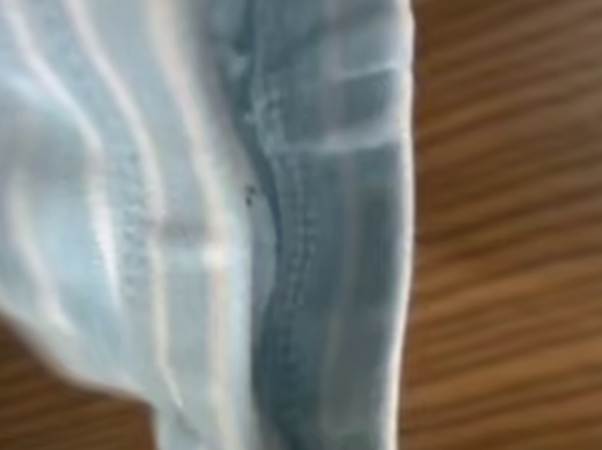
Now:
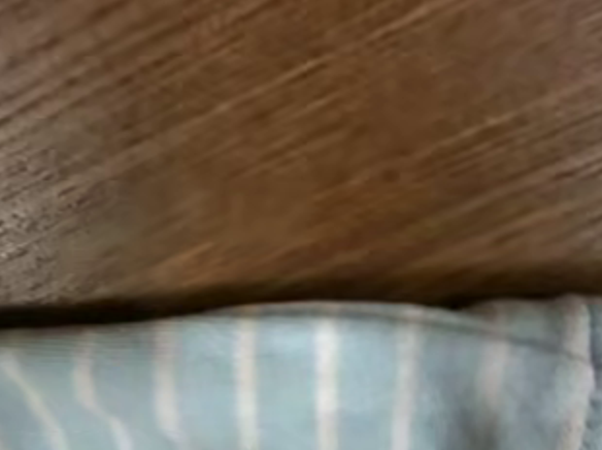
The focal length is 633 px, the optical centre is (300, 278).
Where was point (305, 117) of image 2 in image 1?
out of view
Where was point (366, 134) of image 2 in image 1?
out of view
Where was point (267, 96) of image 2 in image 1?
out of view
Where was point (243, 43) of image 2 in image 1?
out of view
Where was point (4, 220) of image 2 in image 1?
out of view
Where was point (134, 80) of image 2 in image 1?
out of view
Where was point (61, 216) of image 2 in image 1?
out of view
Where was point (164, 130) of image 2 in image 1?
out of view
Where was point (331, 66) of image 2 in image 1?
out of view
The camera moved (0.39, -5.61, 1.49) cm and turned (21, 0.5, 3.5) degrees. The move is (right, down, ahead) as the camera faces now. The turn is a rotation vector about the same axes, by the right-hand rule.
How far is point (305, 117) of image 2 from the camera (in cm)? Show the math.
In image 1: out of view, so can't triangulate
Depth by eye ≈ 7.6 cm
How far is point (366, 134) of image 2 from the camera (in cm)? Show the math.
In image 1: out of view, so can't triangulate
Depth by eye ≈ 7.7 cm
